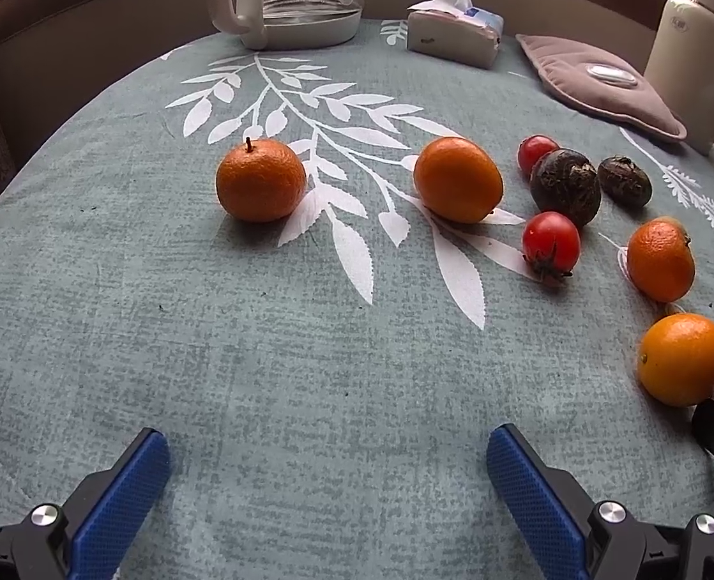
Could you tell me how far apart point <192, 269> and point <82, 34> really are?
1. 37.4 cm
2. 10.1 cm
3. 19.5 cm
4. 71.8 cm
4.
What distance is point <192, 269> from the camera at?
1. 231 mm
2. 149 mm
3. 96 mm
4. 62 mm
2.
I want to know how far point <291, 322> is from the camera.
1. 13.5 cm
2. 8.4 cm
1.
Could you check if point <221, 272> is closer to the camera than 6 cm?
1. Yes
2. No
2.
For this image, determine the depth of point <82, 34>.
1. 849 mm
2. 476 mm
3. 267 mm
2.
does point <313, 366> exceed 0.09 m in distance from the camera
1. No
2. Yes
2.
